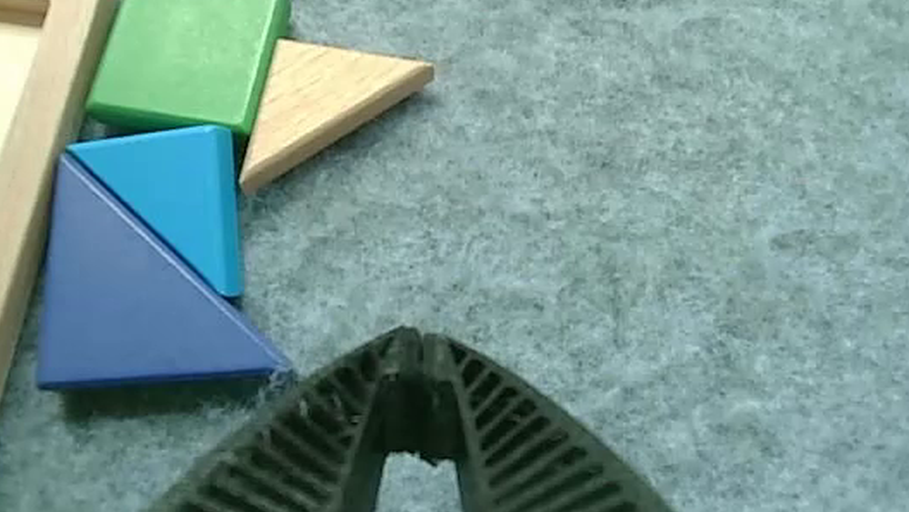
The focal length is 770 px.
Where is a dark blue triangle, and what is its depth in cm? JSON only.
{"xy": [128, 314], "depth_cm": 14.8}
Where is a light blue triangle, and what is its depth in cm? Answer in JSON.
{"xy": [173, 176], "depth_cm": 15.5}
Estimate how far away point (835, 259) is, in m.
0.172
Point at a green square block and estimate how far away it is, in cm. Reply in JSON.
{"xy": [188, 50], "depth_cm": 16.6}
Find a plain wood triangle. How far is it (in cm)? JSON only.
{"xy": [322, 90], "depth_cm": 16.4}
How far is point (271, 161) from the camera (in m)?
0.159
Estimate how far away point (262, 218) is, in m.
0.165
